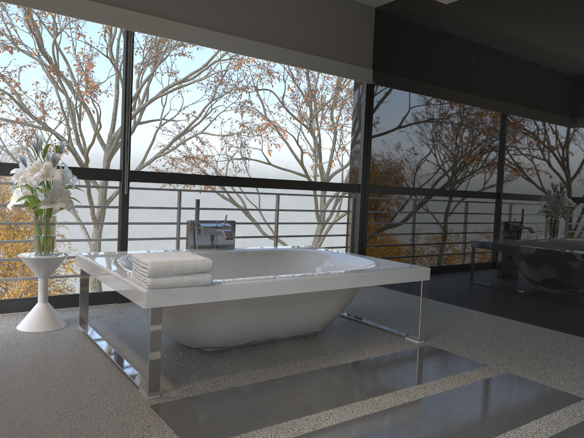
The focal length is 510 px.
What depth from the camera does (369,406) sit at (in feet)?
7.65

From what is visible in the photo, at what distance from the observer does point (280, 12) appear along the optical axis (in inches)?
189

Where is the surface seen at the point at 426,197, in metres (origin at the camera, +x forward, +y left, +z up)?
(4.90, -1.30, 0.16)

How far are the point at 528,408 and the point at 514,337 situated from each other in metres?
1.32

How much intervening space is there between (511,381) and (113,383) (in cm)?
208

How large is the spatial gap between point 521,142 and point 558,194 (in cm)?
52

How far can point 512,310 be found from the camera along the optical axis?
4.16 metres

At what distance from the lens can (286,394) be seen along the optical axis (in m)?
2.43

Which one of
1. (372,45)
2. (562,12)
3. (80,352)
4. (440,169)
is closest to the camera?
(80,352)

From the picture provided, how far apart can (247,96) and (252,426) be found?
501cm

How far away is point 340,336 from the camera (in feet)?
11.3

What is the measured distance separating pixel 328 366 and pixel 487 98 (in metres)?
2.82

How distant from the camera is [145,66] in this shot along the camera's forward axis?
17.7m

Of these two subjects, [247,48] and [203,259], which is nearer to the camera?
[203,259]

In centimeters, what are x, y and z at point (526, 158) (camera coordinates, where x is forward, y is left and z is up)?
(408, -189, 45)

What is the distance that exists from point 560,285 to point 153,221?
13.1 ft

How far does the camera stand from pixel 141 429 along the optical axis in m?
2.02

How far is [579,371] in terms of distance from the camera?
2.96 meters

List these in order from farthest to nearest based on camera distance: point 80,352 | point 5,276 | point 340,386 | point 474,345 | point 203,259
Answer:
point 5,276 → point 474,345 → point 80,352 → point 340,386 → point 203,259

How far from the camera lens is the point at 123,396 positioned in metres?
2.33

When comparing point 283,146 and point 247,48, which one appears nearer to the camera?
point 247,48

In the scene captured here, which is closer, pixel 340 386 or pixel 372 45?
pixel 340 386

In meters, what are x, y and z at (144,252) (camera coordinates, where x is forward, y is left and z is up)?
(3.51, 1.02, -0.27)
